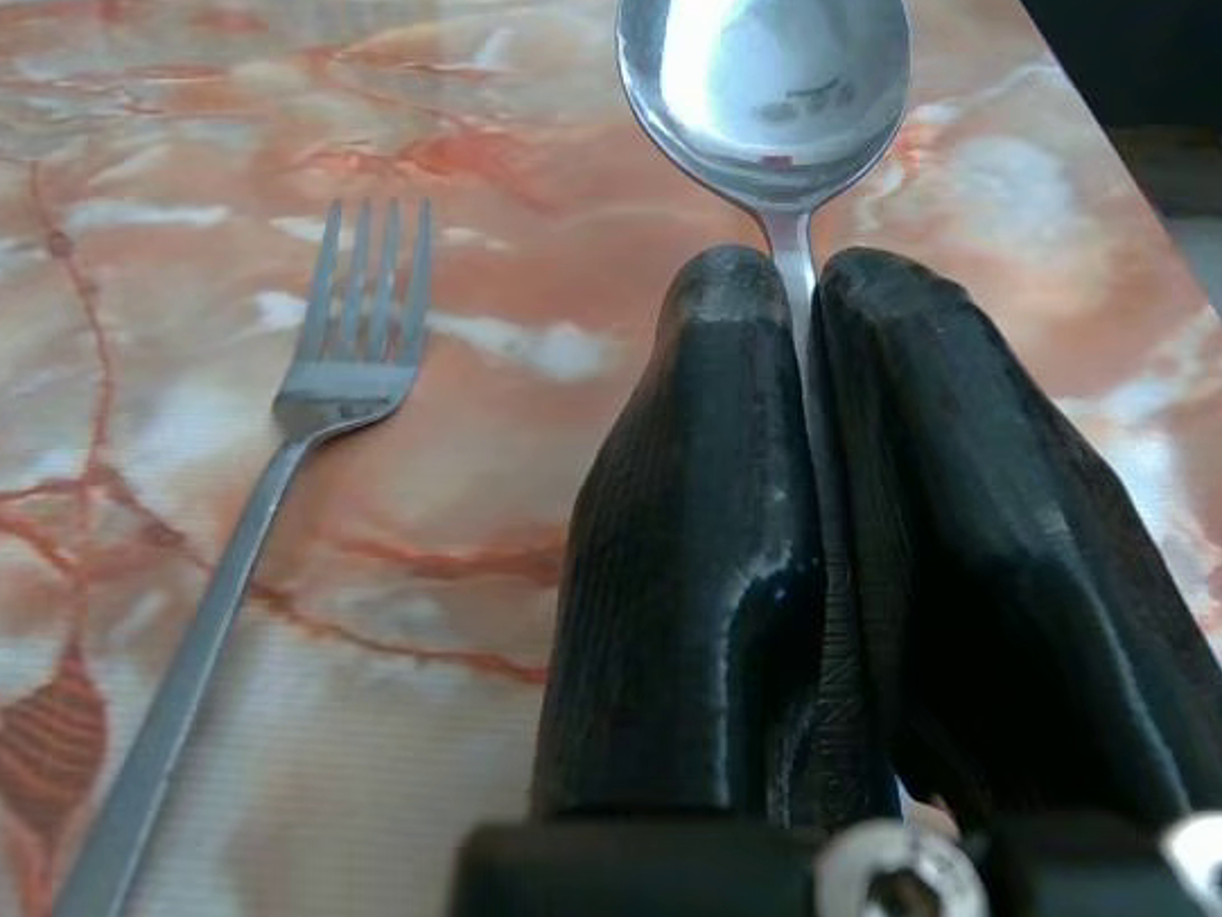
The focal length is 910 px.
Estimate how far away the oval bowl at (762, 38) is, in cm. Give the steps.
True size ≈ 4.1 cm
Edges: (617, 38), (909, 38)
Apparent size = 909 - 617 = 292 px
Depth = focal length * true size / apparent size = 910 * 4.1 / 292 = 12.8 cm
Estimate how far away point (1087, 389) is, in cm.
16.3
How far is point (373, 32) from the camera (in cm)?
29.7
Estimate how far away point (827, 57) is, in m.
0.126
